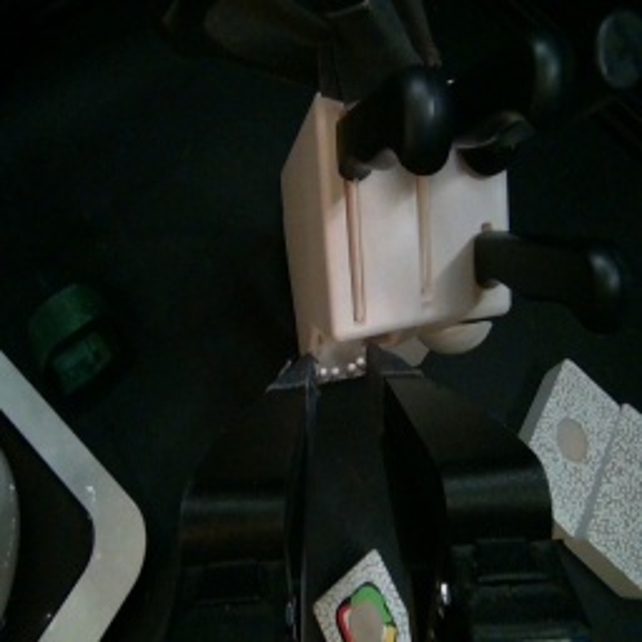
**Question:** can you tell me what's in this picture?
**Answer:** a black gripper points at a pale knife block holding black-handled knives, with a green object and some speckled white pieces around it on a dark surface.

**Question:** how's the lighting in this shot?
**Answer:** pretty dim, with deep shadows

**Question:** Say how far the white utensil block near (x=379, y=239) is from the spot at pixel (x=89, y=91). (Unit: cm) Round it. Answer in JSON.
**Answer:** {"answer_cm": 28}

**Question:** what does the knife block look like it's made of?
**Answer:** it looks like pale, light-colored wood.

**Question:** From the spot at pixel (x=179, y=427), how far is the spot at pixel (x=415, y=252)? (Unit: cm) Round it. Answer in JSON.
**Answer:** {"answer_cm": 15}

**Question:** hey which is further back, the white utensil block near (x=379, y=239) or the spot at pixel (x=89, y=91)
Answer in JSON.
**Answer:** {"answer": "spot at pixel (x=89, y=91)"}

